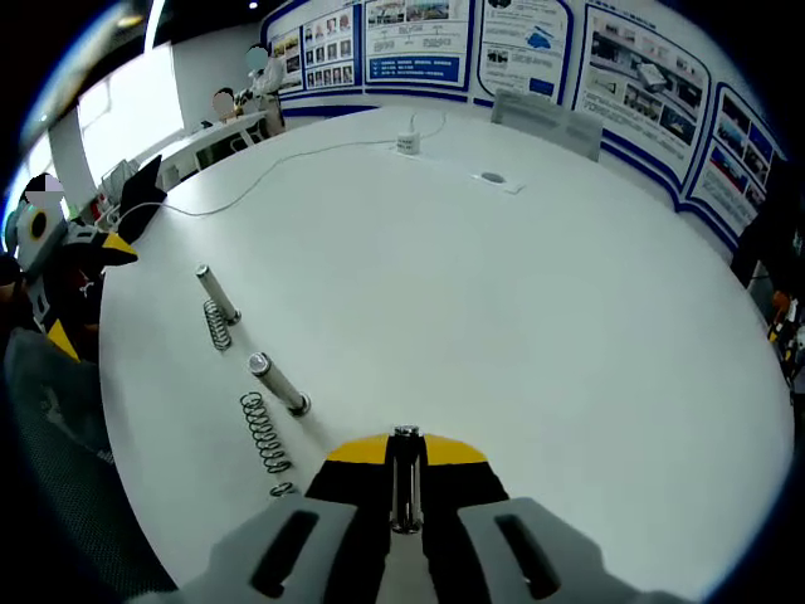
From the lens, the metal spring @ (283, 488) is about 114mm away.
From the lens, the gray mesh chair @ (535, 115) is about 685mm away.
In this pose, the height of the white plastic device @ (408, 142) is 38mm.
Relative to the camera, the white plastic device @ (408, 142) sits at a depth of 400mm.
